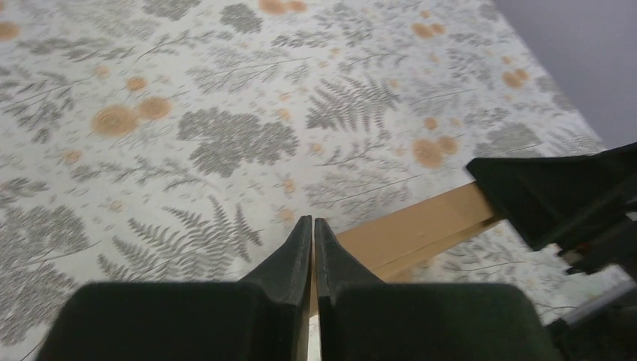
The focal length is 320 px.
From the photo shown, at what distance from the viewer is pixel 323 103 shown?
0.417m

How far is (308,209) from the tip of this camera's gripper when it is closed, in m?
0.193

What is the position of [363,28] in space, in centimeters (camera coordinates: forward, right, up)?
(51.7, 6.9, 25.1)

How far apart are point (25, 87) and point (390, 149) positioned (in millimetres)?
397

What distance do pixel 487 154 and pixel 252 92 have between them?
337 millimetres

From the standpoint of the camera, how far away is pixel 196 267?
285 mm

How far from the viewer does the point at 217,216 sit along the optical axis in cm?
31.2

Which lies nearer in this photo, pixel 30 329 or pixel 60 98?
pixel 30 329

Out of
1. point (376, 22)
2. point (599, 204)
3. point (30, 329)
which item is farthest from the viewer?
point (376, 22)

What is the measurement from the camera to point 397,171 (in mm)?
400

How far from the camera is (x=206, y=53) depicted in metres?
0.403

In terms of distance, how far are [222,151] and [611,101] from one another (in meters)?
0.678

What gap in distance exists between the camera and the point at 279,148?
0.367 metres

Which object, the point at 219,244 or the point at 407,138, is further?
the point at 407,138

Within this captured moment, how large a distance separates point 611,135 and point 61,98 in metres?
0.810

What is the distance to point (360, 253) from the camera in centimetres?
19.3

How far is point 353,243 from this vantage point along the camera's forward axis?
0.197 m

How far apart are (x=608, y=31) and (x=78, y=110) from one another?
81.3 centimetres

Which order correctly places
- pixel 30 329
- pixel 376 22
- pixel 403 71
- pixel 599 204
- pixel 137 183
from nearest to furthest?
pixel 599 204
pixel 30 329
pixel 137 183
pixel 403 71
pixel 376 22

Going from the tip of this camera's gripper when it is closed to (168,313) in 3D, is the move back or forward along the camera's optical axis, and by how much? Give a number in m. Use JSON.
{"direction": "back", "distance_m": 0.118}

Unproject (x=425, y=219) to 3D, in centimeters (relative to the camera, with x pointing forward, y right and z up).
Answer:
(21.3, 7.0, -2.4)

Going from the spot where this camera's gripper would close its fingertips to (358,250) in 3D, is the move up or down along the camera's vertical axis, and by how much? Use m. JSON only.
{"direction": "down", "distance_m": 0.021}

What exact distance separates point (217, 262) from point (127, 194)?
0.106 meters

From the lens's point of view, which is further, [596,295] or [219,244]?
[596,295]

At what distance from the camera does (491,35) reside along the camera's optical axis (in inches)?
24.52

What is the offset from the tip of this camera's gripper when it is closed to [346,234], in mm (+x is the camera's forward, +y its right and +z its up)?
(51, 19, -12)

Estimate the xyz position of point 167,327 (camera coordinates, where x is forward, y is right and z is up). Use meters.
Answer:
(0.031, -0.015, -0.014)
